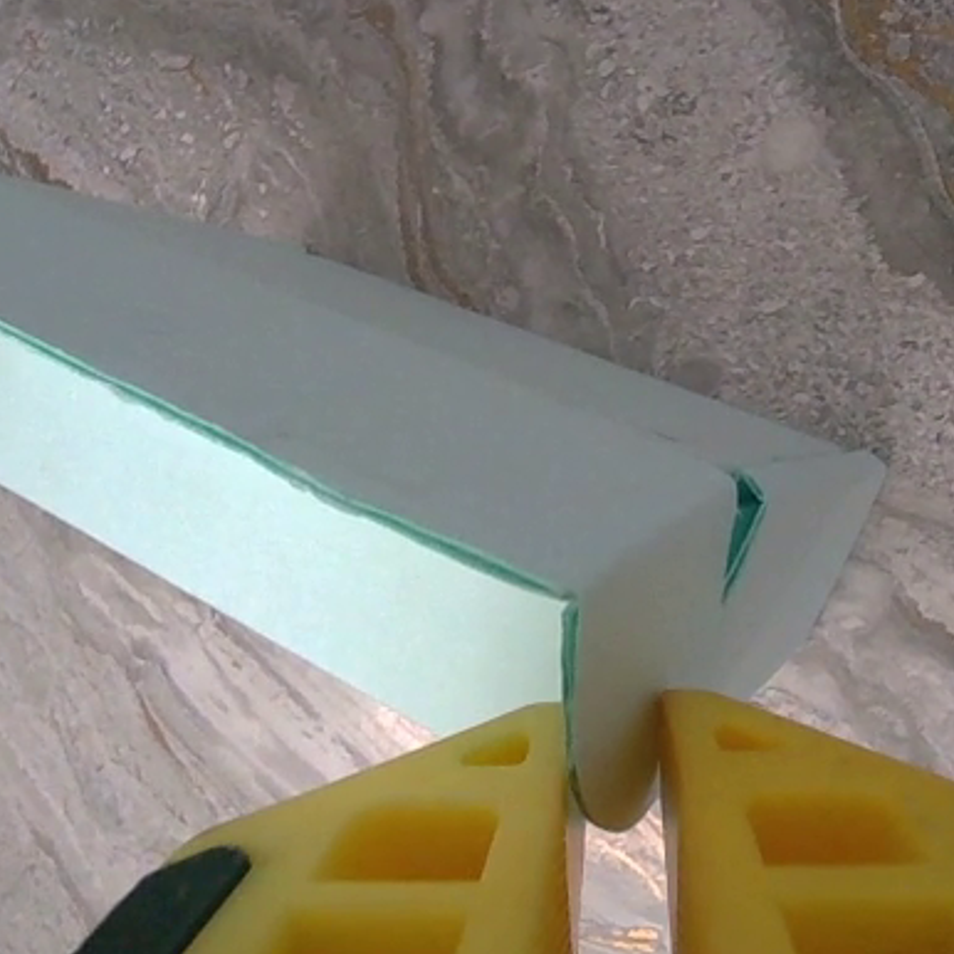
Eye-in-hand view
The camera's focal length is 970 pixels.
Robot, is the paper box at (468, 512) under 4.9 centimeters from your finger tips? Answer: yes
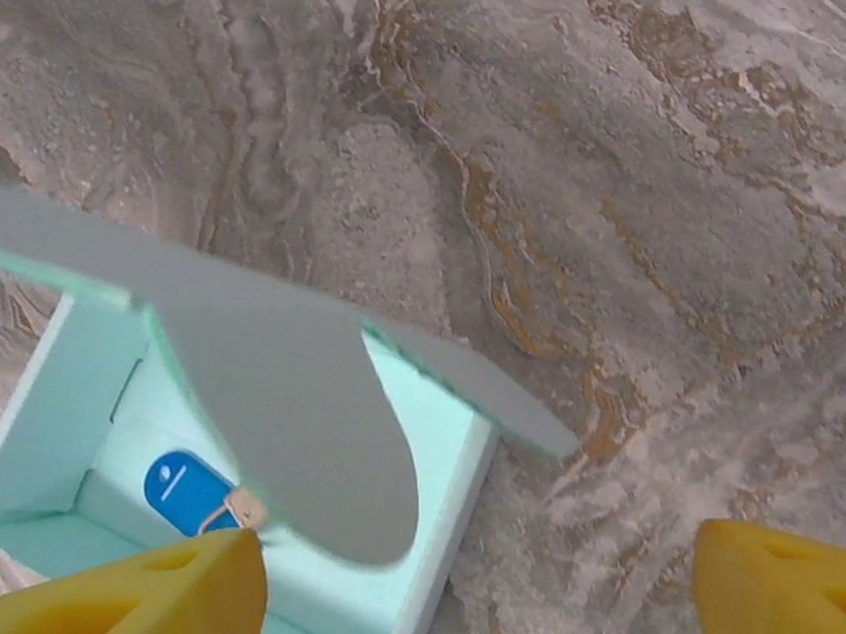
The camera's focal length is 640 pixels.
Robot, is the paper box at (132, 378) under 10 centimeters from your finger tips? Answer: no
